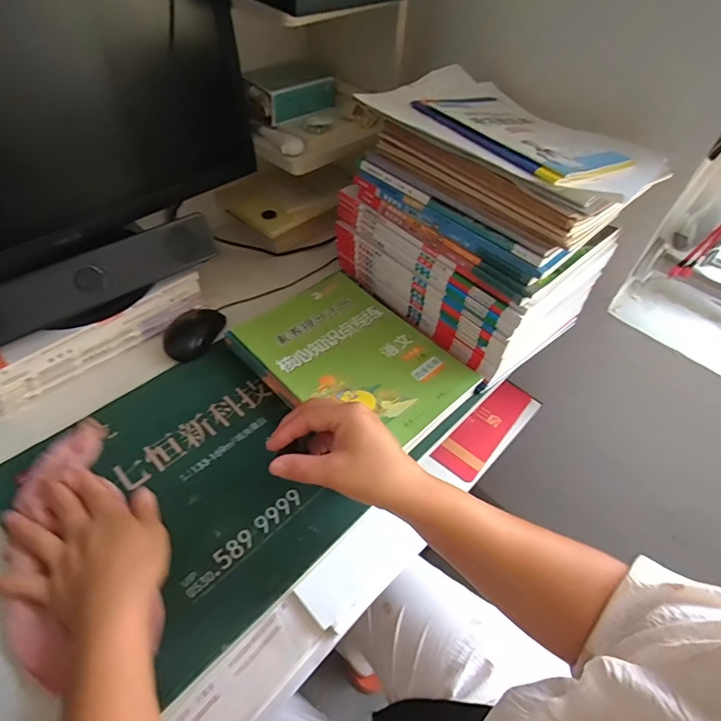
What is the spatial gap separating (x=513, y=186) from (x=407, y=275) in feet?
0.573

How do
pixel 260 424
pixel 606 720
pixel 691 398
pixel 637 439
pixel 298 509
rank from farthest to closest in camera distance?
pixel 637 439
pixel 691 398
pixel 260 424
pixel 298 509
pixel 606 720

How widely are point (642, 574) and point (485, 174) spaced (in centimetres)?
38.9

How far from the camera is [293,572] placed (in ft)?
1.336

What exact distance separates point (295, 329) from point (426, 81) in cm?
35.5

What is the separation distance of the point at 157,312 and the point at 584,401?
0.766m

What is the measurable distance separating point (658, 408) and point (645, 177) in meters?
0.427

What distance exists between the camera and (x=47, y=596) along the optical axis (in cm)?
36.1

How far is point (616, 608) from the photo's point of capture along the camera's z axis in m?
0.331

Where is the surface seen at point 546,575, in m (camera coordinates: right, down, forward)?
(0.147, 0.169, 0.344)

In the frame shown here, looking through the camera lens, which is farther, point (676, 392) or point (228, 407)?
point (676, 392)

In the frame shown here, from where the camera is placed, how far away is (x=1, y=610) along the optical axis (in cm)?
36.7

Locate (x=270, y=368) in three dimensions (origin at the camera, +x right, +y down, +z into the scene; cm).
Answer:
(-10.5, 0.9, 51.1)

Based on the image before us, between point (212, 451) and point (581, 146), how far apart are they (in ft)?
1.913

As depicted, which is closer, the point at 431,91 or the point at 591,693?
the point at 591,693

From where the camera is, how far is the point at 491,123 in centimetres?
46.7

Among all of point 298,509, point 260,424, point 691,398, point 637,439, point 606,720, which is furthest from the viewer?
point 637,439

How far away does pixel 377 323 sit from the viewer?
0.574 metres

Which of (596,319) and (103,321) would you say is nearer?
(103,321)

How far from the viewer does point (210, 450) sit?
0.479 m

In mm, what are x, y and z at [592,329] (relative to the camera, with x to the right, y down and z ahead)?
(386, -51, 728)

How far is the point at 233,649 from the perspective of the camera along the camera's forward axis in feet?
1.548

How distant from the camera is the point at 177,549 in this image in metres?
0.408
